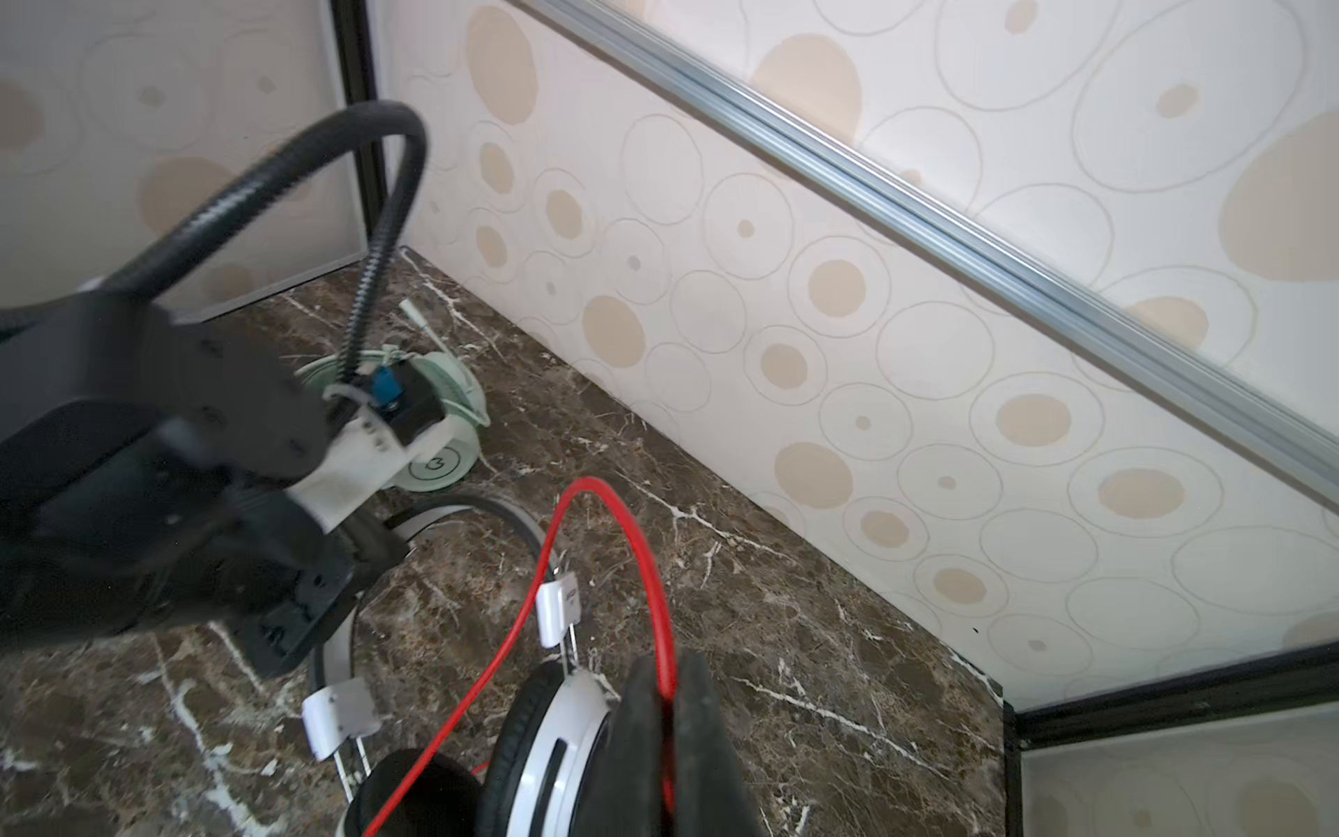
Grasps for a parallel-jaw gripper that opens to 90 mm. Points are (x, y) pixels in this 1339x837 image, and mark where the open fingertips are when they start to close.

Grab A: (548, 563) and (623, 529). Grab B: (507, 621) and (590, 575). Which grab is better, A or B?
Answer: B

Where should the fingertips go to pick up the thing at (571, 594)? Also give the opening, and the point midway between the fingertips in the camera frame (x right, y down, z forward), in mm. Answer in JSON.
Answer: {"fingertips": [[537, 582], [574, 647]], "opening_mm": 46, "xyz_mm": [-74, 123, 307]}

